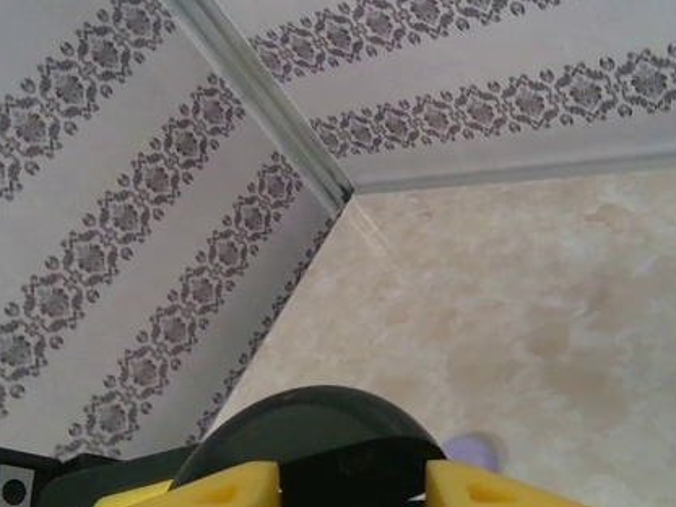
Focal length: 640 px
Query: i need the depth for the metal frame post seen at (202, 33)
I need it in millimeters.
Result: 778
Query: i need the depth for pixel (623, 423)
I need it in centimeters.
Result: 45.2
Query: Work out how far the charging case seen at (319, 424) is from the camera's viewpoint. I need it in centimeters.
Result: 9.7
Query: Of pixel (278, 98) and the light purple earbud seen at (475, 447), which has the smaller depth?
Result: light purple earbud seen at (475, 447)
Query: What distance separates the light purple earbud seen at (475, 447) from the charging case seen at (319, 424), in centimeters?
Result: 43.1
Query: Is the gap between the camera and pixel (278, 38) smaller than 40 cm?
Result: No.
